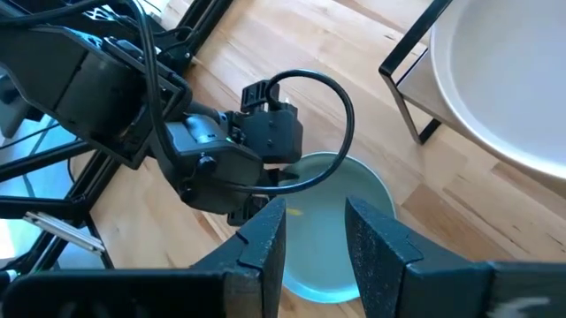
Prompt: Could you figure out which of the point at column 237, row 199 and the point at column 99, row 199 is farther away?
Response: The point at column 99, row 199.

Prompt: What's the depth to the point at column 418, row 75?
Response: 219 mm.

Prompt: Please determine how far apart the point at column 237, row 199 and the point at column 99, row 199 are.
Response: 538 mm.

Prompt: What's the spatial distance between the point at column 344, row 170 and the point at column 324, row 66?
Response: 163 mm.

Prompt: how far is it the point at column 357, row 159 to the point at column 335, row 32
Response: 200 mm.

